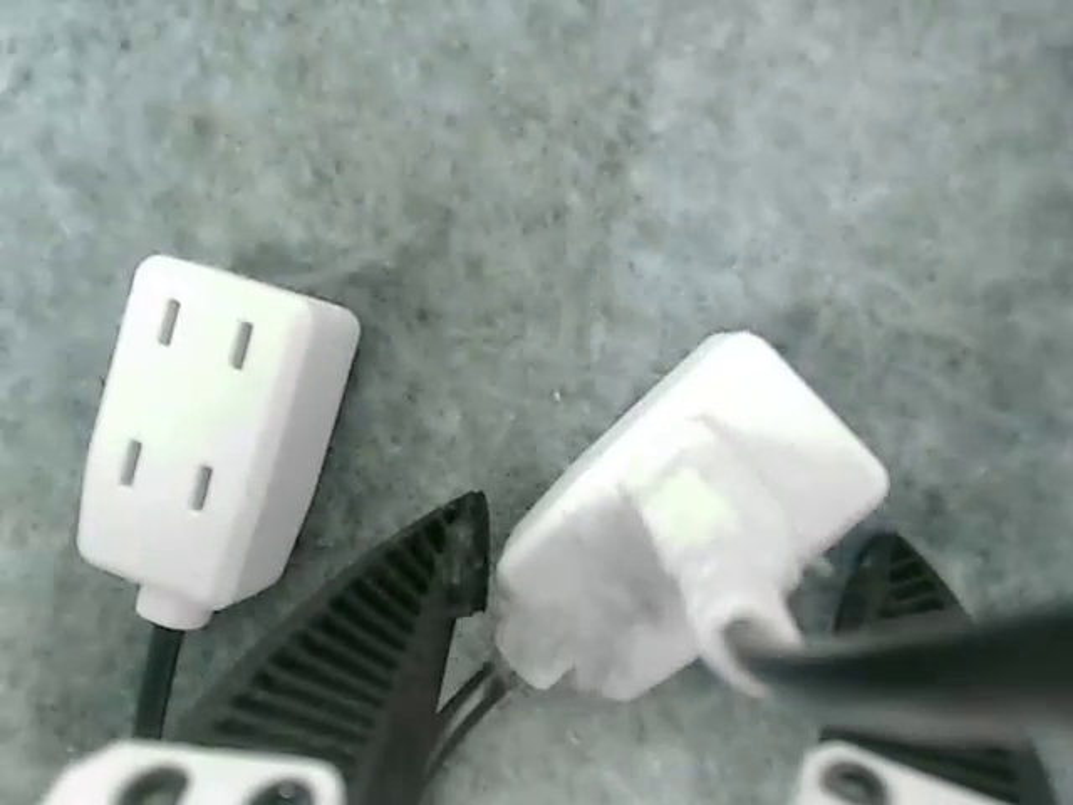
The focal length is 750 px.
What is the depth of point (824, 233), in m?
0.109
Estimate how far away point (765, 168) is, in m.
0.109
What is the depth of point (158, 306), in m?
0.112
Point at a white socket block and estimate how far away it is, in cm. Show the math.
Pixel: (210, 436)
Endpoints: (154, 623), (255, 280)
Size in pixels = sqrt((255 - 154)^2 + (623 - 280)^2) = 358 px
Actual size: about 5.7 cm
Distance from the camera = focal length * actual size / size in pixels = 750 * 5.7 / 358 = 11.9 cm
